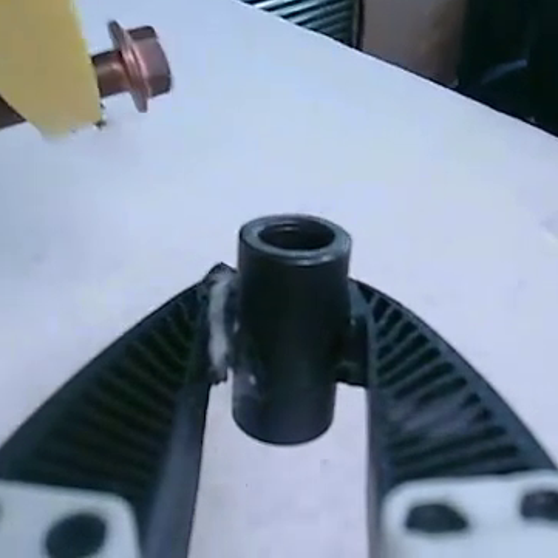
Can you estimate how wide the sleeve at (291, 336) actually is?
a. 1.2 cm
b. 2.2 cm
b
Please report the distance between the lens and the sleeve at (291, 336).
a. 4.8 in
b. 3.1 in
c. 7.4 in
a
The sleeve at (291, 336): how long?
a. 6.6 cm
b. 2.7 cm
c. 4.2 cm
c
